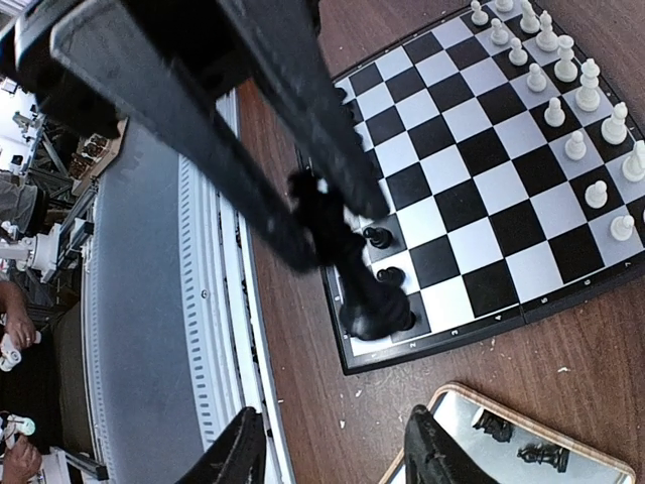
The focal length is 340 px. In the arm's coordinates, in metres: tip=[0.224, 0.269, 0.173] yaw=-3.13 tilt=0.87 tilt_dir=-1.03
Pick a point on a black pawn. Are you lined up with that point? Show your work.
Black pawn: pixel (379, 236)
Going straight down, the gripper lands at: (449, 371)
Offset right in the picture ≈ -0.039 m
Offset up in the picture ≈ 0.102 m
Picture right, in the arm's axes = (cos(yaw), sin(yaw)) = (cos(-3.13), sin(-3.13)) = (-1.000, -0.012)
Picture up, in the arm's axes = (-sin(yaw), cos(yaw)) = (0.012, -1.000)
Move = offset right × picture right + offset up × picture up = -0.039 × (-1.000, -0.012) + 0.102 × (0.012, -1.000) = (0.040, -0.102) m
New position = tip + move = (0.224, 0.269) + (0.040, -0.102) = (0.264, 0.167) m
Length of the move = √(0.040² + (-0.102)²) = 0.110 m
Lined up (within 0.02 m)? 0.110 ≥ 0.02, so no
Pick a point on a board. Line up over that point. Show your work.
Board: pixel (500, 246)
Going straight down, the gripper lands at: (449, 371)
Offset right in the picture ≈ 0.047 m
Offset up in the picture ≈ 0.081 m
Picture right, in the arm's axes = (cos(yaw), sin(yaw)) = (cos(-3.13), sin(-3.13)) = (-1.000, -0.012)
Picture up, in the arm's axes = (-sin(yaw), cos(yaw)) = (0.012, -1.000)
Move = offset right × picture right + offset up × picture up = 0.047 × (-1.000, -0.012) + 0.081 × (0.012, -1.000) = (-0.046, -0.082) m
New position = tip + move = (0.224, 0.269) + (-0.046, -0.082) = (0.178, 0.187) m
Length of the move = √((-0.046)² + (-0.082)²) = 0.094 m
Lined up before moving (within 0.02 m)? 0.094 ≥ 0.02, so no
